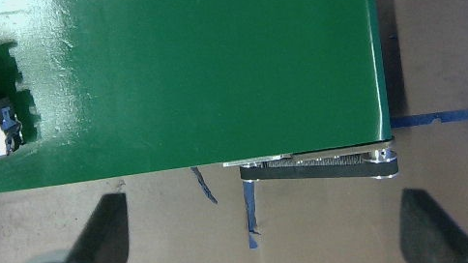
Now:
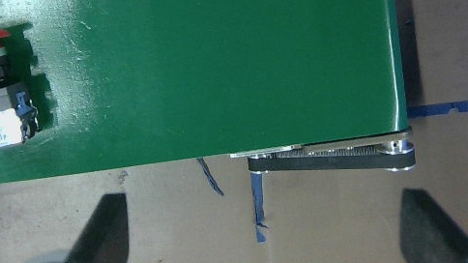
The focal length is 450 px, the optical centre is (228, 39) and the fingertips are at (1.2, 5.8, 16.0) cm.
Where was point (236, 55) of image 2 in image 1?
[223, 70]
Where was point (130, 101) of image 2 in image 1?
[110, 115]
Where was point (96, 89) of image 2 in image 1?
[78, 104]
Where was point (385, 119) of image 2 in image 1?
[369, 129]
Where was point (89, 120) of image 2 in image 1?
[71, 133]
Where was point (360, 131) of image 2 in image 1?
[345, 140]
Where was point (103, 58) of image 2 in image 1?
[85, 75]
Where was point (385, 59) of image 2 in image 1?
[368, 72]
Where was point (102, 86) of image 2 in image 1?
[83, 101]
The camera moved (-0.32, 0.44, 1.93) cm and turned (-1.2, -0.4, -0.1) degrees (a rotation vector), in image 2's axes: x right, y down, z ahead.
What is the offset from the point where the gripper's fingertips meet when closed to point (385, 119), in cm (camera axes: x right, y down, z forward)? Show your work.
Match in image 1: (369, 129)
Lens distortion: small
Corrected for the turn = (369, 129) rotated by (1.2, 0.4, 0.1) degrees = (372, 120)
Disparity in x = 372 - 385 = -13 px
Pixels from centre = 372 - 228 = 144 px
Depth = (focal length * move right - pixels from centre * move ahead) / disparity = (450 * (-0.32) - 144 * 1.93) / (-13) = (-144 - 277.92) / (-13) = -421.92 / (-13) = 32.5 cm
Right of the camera = (x - centre x) * depth / focal length = (385 - 228) * 32.5 / 450 = 11.3 cm
Down from the camera = (y - centre y) * depth / focal length = (119 - 39) * 32.5 / 450 = 5.8 cm
From the fingertips = (right, down, depth) - fingertips = (11.3, 5.8, 32.5) - (1.2, 5.8, 16.0) = (10.1, 0.0, 16.5) cm
Between the fingers? no
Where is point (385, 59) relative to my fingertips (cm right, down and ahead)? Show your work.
Match in image 1: (368, 72)
Lens distortion: small, but the shift is too small to rely on once the turn is undone
Depth: about 32.6 cm
Right of the camera = (x - centre x) * depth / focal length = (385 - 228) * 32.6 / 450 = 11.4 cm
Down from the camera = (y - centre y) * depth / focal length = (59 - 39) * 32.6 / 450 = 1.4 cm
From the fingertips = (right, down, depth) - fingertips = (11.4, 1.4, 32.6) - (1.2, 5.8, 16.0) = (10.2, -4.4, 16.6) cm
Between the fingers? no
